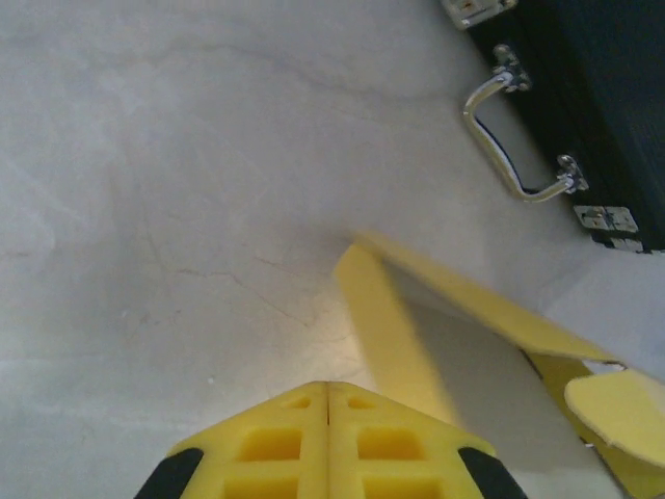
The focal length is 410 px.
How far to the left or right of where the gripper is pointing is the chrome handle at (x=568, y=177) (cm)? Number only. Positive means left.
-17.4
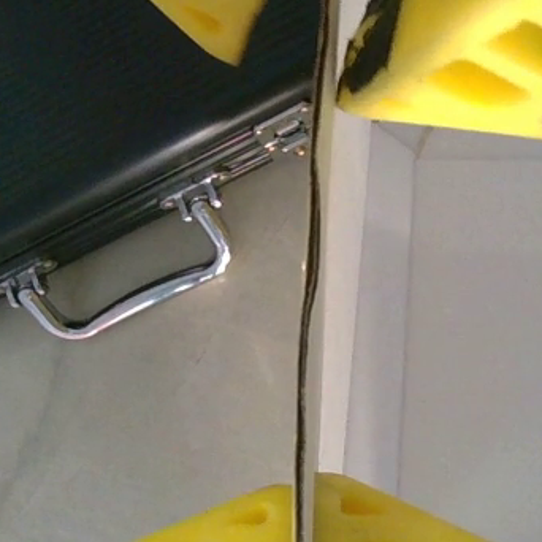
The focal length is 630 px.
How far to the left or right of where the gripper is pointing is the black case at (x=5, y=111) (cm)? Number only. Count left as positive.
12.7
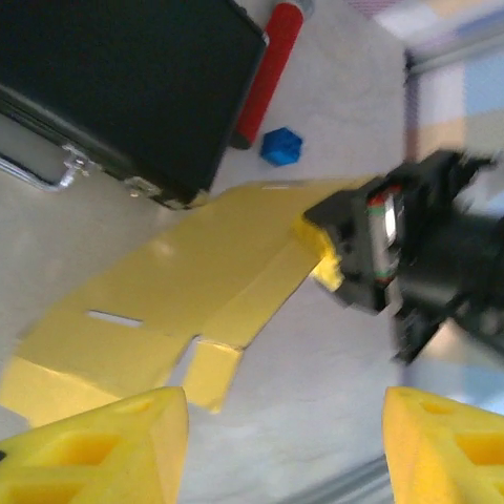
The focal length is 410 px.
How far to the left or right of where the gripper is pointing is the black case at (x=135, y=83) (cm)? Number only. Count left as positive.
11.8
